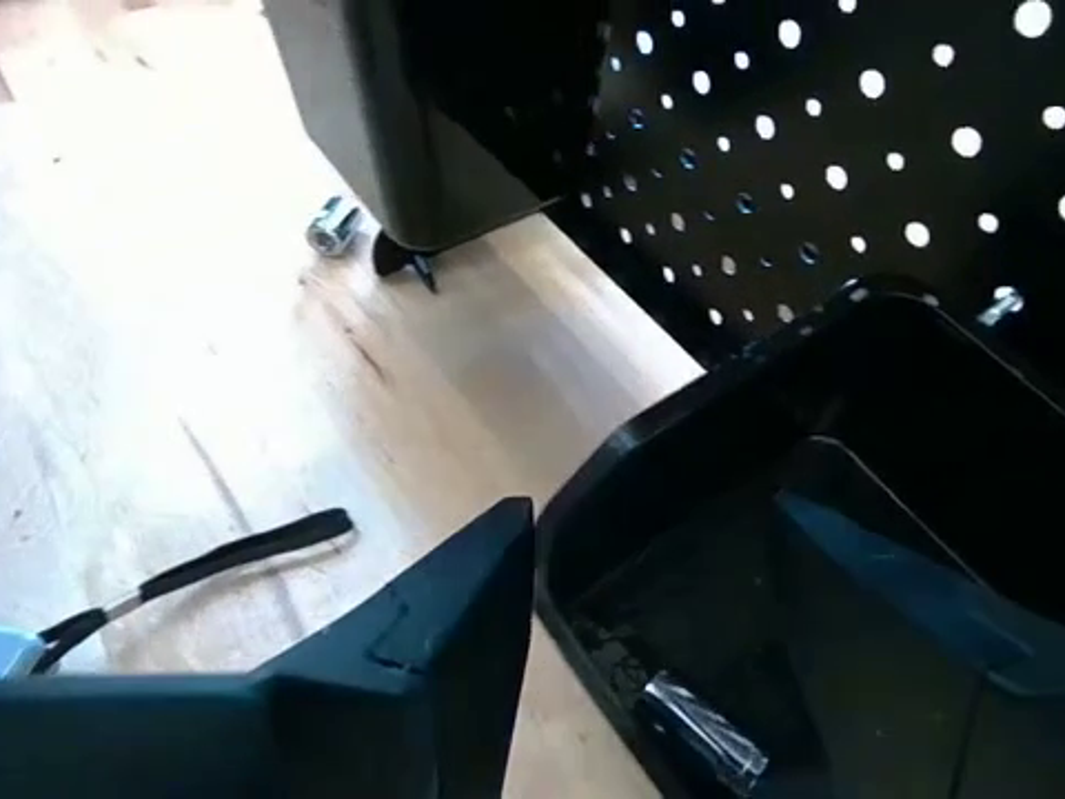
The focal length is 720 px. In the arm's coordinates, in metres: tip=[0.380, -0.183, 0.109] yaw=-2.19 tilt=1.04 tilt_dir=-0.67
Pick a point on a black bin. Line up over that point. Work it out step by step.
Black bin: pixel (842, 533)
Going straight down, the gripper lands at: (616, 659)
Offset right in the image ≈ 0.019 m
Offset up in the image ≈ -0.011 m (measured in the arm's xy plane; from this camera angle, the point appears above the landing spot)
Image right, in the arm's axes = (cos(yaw), sin(yaw)) = (cos(-2.19), sin(-2.19)) = (-0.580, -0.814)
Image up, in the arm's axes = (-sin(yaw), cos(yaw)) = (0.814, -0.580)
Move = offset right · image right + offset up · image up = 0.019 · (-0.580, -0.814) + (-0.011) · (0.814, -0.580) = (-0.020, -0.009) m
Target = tip + move = (0.380, -0.183) + (-0.020, -0.009) = (0.360, -0.192) m
Length of the move = √((-0.020)² + (-0.009)²) = 0.022 m
Already lined up (within 0.02 m)? 0.022 ≥ 0.02, so no
